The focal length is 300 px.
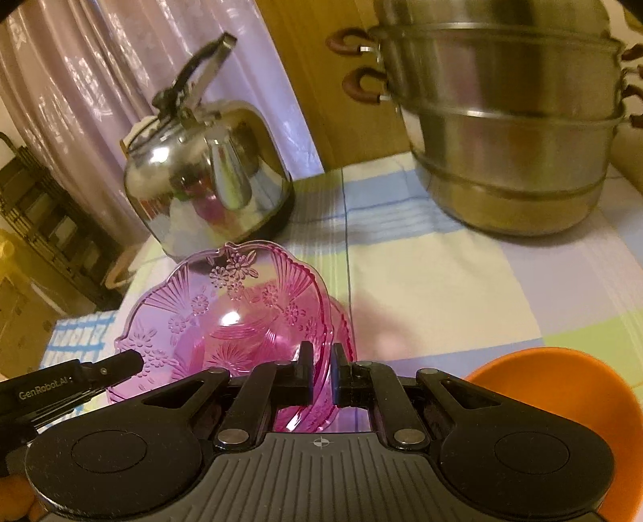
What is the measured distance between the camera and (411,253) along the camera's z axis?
1.025ft

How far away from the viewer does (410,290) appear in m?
0.283

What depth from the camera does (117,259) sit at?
1746mm

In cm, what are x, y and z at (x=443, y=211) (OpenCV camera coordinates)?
(14.9, -8.0, 33.6)

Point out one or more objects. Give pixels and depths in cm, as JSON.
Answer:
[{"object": "orange bowl", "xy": [563, 386], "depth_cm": 12.6}]

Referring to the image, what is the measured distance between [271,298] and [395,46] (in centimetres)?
24.5

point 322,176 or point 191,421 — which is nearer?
point 191,421

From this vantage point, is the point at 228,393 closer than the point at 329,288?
Yes

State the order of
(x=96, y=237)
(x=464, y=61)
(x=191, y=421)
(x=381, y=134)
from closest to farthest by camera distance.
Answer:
(x=191, y=421) → (x=464, y=61) → (x=381, y=134) → (x=96, y=237)

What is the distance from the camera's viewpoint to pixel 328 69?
35.9 cm

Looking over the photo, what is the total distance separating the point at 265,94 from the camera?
1.121 meters

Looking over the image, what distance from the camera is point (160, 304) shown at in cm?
21.4

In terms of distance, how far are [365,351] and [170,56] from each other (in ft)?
4.701

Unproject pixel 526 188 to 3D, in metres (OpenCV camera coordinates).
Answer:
(0.185, -0.079, 0.214)

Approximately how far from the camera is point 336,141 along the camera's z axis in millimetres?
450

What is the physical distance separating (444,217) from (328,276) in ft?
0.505

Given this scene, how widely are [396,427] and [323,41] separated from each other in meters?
0.451

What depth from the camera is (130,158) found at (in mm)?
321
